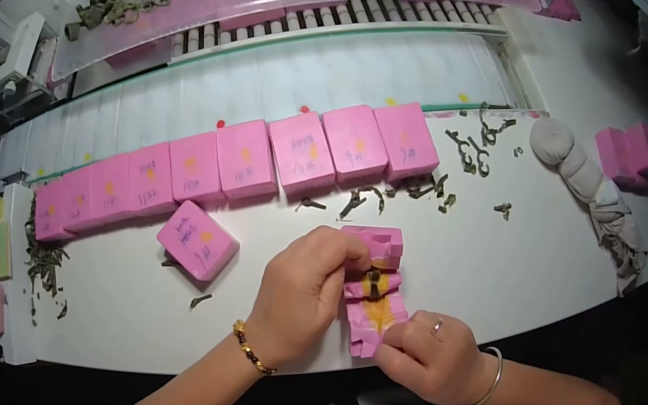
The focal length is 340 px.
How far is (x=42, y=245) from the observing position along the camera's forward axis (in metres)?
0.33

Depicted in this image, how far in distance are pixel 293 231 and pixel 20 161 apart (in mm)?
449

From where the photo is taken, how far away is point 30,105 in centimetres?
39.3

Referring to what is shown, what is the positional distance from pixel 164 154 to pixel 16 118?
1.255 ft

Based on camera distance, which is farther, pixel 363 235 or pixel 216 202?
pixel 216 202

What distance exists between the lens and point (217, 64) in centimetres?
38.0

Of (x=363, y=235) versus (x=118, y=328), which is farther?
(x=118, y=328)

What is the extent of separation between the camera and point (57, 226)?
0.31 meters

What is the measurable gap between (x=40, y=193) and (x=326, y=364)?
416mm

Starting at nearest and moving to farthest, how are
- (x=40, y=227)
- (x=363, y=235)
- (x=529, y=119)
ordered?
(x=363, y=235) < (x=40, y=227) < (x=529, y=119)

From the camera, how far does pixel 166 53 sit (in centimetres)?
39.8

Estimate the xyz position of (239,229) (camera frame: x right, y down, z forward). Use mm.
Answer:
(-88, 28, 340)

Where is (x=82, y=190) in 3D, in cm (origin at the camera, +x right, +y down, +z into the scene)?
(-28.1, -1.9, 31.9)

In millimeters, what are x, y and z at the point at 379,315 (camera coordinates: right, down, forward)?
(52, 100, 285)

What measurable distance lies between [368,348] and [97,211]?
320mm

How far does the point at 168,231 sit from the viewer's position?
0.31m

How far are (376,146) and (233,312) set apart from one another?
220 mm

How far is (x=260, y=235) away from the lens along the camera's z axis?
33.7cm

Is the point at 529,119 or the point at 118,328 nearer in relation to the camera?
the point at 118,328

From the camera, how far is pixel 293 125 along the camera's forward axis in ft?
1.09

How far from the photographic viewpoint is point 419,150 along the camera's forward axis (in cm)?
32.3

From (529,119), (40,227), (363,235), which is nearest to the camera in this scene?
(363,235)

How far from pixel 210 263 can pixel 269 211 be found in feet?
0.27
